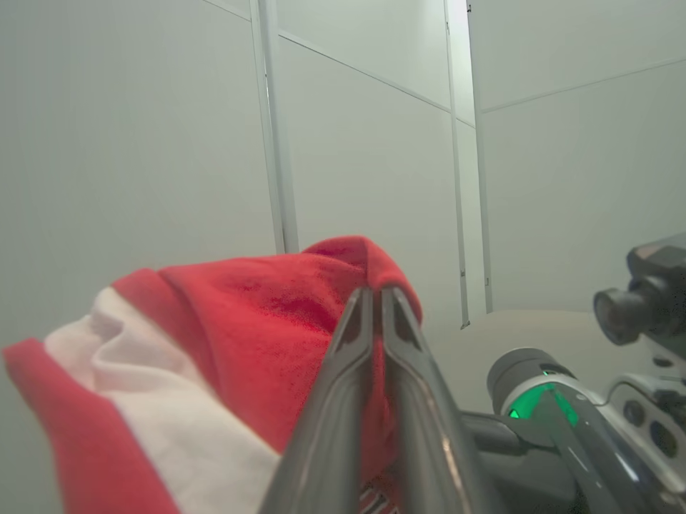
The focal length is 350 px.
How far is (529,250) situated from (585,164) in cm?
33.7

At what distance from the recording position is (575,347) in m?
0.759

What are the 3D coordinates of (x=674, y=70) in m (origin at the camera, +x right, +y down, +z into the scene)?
(0.933, -0.530, 0.852)

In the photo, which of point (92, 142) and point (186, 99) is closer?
point (92, 142)

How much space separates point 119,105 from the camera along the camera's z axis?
1.907 ft

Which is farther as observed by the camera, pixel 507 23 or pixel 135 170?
pixel 507 23

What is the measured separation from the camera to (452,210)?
55.76 inches

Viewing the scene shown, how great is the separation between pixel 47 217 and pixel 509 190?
1.246 m

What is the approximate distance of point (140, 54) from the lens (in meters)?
0.597

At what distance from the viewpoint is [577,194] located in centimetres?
107.2

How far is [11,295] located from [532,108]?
1371 millimetres

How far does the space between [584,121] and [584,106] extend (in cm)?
4.5

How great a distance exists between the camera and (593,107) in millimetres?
1000

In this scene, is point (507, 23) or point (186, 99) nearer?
point (186, 99)

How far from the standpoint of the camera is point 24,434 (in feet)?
1.678

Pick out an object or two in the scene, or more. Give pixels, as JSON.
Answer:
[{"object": "clothing", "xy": [247, 322]}]

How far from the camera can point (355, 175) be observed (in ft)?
3.217

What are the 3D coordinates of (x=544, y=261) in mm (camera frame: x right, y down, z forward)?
(707, 18, 1171)
